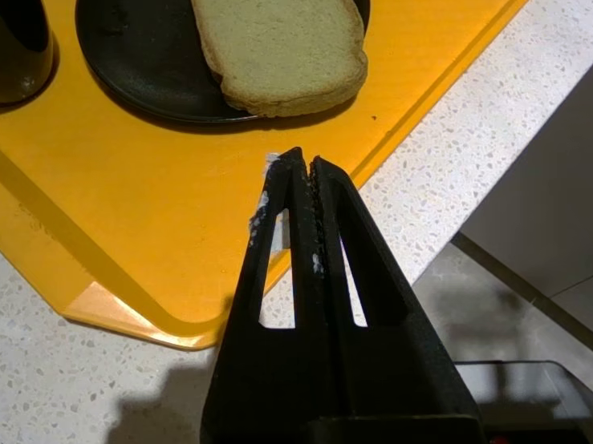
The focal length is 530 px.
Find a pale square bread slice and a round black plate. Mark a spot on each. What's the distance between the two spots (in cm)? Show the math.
Pale square bread slice: at (278, 18), depth ≈ 34.6 cm
Round black plate: at (135, 14), depth ≈ 36.7 cm
Gap in the image plane ≈ 9.9 cm
Depth gap = 36.7 - 34.6 = 2.1 cm
Straight-line distance = sqrt(gap in the image plane^2 + depth gap^2) = sqrt(9.9^2 + 2.1^2) = 10.1 cm
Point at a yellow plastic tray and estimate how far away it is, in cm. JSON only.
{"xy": [110, 197], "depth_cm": 31.8}
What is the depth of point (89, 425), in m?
0.265
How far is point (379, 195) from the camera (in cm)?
31.8
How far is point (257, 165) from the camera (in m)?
0.325
